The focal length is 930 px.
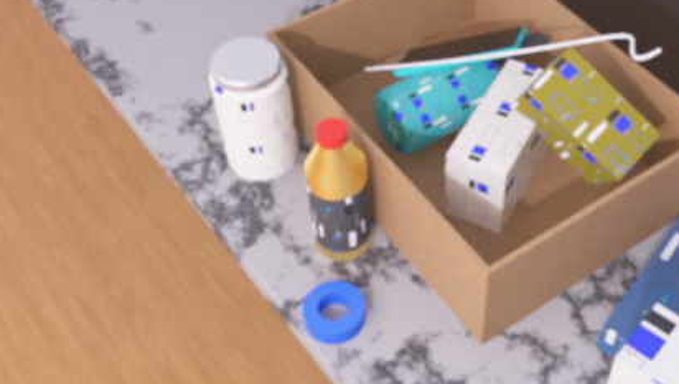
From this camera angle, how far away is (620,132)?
2.929 feet

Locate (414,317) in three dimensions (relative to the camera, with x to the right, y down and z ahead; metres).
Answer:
(0.075, 0.124, 0.926)

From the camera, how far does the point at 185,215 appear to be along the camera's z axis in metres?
1.90

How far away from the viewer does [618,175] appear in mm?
888

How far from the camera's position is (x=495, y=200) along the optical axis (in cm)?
94.1

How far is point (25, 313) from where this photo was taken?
69.80 inches

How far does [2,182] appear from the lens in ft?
6.52

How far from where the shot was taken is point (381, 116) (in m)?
1.05

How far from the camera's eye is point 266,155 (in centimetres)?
102.0

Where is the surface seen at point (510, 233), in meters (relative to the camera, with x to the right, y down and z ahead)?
(0.182, 0.044, 0.979)

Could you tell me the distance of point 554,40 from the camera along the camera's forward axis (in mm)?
1070

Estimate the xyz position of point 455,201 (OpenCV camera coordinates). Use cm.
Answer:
(12.4, 1.1, 97.8)
